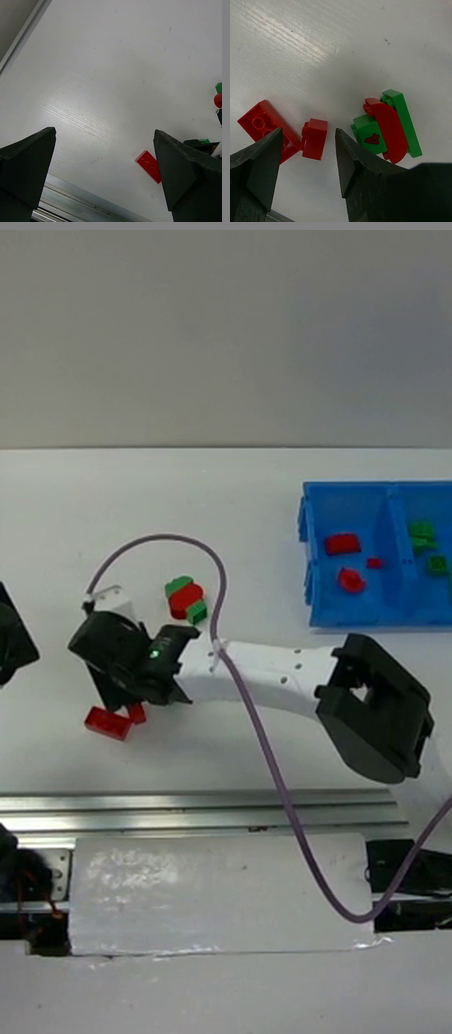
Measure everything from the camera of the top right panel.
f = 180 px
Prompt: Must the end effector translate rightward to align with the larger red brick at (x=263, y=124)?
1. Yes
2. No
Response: 2.

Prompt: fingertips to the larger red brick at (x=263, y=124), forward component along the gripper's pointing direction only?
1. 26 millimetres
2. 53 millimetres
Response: 1.

